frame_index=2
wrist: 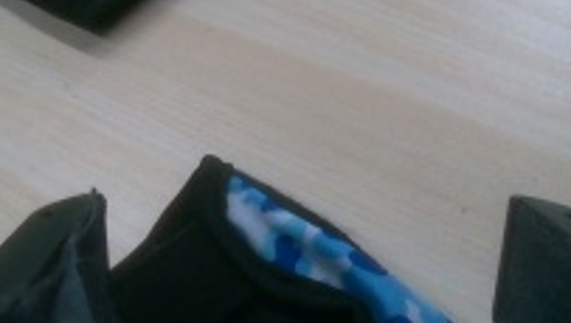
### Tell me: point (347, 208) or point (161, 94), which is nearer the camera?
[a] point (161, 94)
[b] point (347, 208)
b

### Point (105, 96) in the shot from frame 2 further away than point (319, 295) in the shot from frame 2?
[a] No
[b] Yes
b

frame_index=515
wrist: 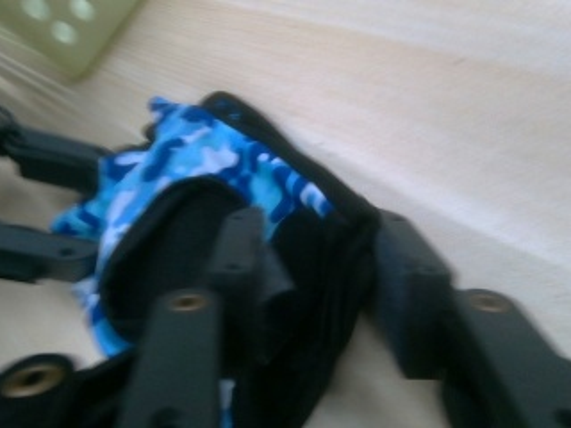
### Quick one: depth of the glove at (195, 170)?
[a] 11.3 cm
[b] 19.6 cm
a

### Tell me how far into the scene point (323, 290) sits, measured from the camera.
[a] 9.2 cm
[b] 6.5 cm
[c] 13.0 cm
a

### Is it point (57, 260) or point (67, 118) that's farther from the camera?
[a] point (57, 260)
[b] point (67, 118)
b

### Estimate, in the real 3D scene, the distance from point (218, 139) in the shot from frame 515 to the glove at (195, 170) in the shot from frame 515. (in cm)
1.3 cm

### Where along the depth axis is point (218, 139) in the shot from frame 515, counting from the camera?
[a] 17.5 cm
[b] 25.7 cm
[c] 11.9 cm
c

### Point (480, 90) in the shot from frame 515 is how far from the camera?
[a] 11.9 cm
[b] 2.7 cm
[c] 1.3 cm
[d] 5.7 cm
a

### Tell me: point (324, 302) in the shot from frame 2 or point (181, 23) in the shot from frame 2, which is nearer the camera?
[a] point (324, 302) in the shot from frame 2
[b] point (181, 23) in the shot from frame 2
a

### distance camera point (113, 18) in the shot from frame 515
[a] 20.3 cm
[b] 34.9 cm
a

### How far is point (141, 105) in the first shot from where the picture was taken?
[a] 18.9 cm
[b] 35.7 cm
a

